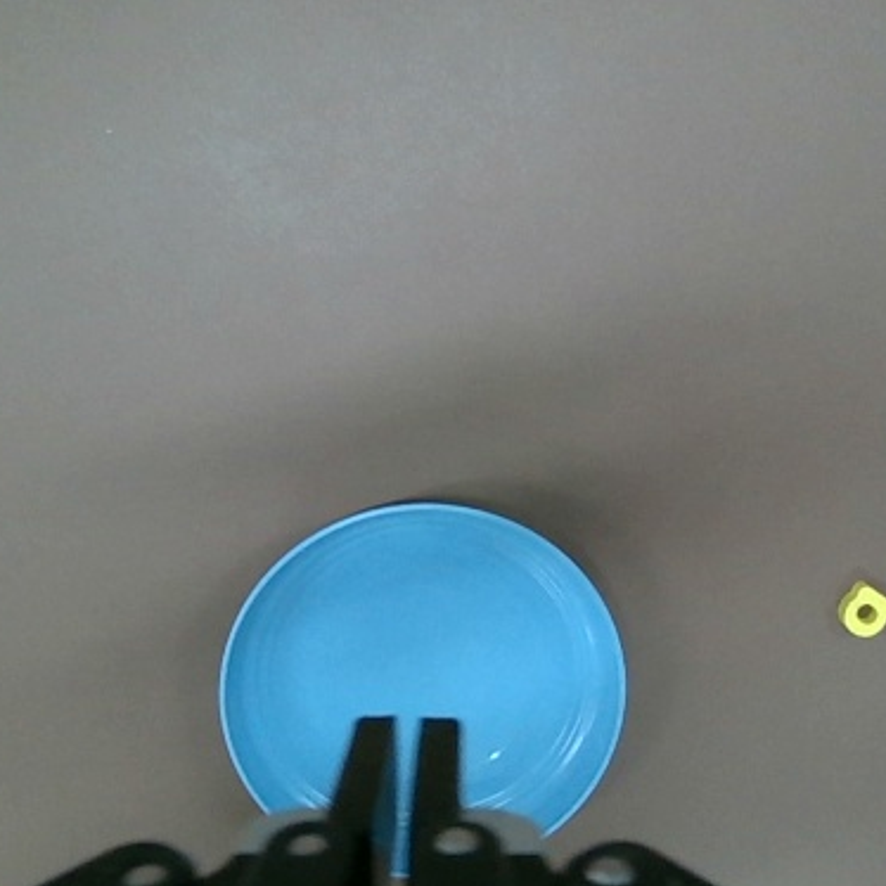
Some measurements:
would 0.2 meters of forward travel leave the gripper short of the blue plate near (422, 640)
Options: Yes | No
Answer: Yes
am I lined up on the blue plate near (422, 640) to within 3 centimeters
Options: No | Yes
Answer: No
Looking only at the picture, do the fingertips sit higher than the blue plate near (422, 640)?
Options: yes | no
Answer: no
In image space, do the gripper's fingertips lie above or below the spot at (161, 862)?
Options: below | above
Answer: above
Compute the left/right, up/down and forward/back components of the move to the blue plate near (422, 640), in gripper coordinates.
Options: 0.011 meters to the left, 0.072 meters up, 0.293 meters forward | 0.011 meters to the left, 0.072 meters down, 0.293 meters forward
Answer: 0.011 meters to the left, 0.072 meters down, 0.293 meters forward
